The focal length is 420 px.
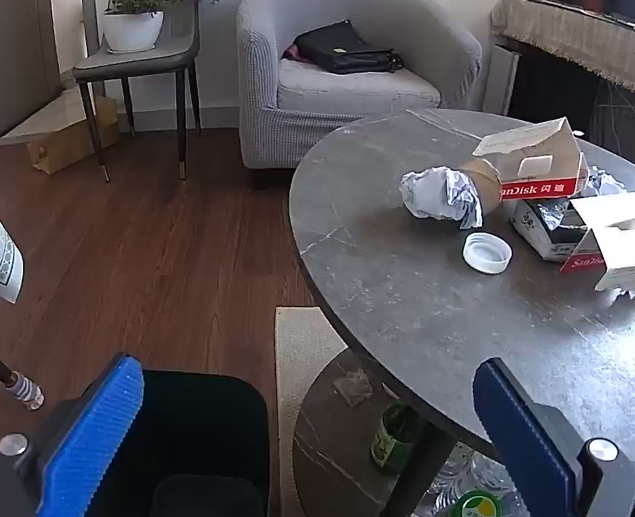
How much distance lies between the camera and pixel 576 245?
242 millimetres

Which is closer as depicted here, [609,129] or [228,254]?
[228,254]

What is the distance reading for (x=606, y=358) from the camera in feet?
0.62

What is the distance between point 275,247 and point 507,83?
1.17m

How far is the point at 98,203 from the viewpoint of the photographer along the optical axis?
49.06 inches

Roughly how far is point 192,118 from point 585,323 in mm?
1781

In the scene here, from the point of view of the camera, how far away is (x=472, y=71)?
105.6 cm

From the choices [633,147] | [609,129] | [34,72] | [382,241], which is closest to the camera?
[382,241]

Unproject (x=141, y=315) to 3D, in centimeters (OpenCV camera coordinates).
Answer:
(-39.9, 13.2, 88.8)

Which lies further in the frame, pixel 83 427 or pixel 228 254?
pixel 228 254

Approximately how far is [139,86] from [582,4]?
198.8 cm

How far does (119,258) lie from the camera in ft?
3.40

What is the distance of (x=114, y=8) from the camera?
3.635 ft

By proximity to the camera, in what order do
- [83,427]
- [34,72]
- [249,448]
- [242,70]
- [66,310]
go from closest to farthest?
[83,427] → [249,448] → [66,310] → [242,70] → [34,72]

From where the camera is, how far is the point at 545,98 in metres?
1.46

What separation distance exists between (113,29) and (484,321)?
56.70 inches

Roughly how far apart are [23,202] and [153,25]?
0.79 metres

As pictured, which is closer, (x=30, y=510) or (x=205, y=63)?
(x=30, y=510)

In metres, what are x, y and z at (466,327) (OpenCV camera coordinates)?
(0.079, 0.037, 0.210)

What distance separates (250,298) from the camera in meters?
0.95

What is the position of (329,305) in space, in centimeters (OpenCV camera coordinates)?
(0.6, 2.5, 22.0)

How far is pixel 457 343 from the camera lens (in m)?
0.20

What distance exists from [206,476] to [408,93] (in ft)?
3.52
